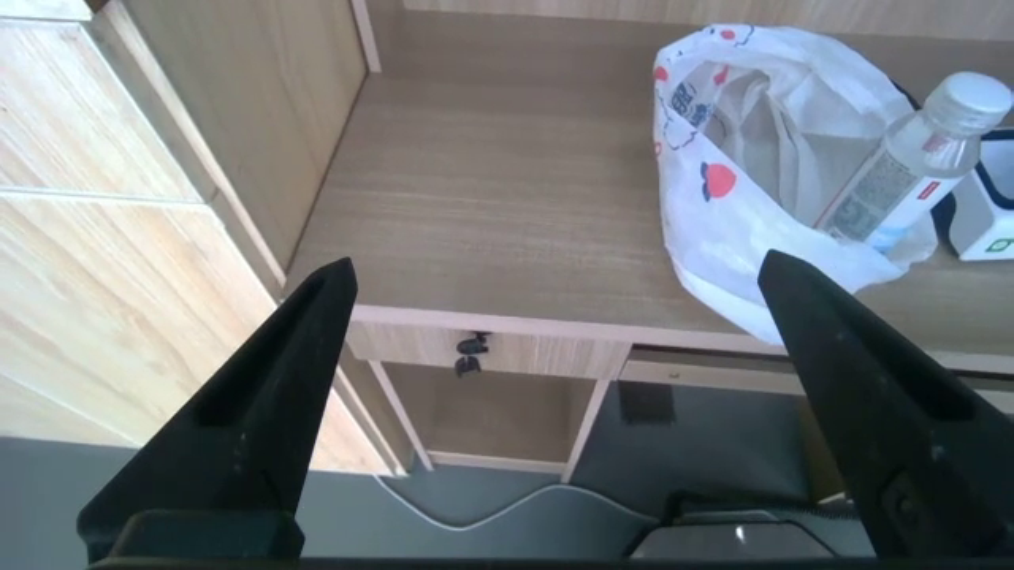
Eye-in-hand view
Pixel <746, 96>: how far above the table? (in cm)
2.0 cm
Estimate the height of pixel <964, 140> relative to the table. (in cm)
17.1 cm
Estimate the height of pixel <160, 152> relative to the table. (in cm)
15.7 cm
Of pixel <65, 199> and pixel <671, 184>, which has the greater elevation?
pixel <65, 199>
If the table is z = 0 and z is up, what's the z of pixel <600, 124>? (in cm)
0.0 cm
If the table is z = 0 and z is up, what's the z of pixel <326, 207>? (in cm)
0.0 cm
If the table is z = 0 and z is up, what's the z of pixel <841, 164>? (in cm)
1.8 cm
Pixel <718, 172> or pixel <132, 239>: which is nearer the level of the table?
pixel <132, 239>
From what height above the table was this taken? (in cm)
38.6 cm
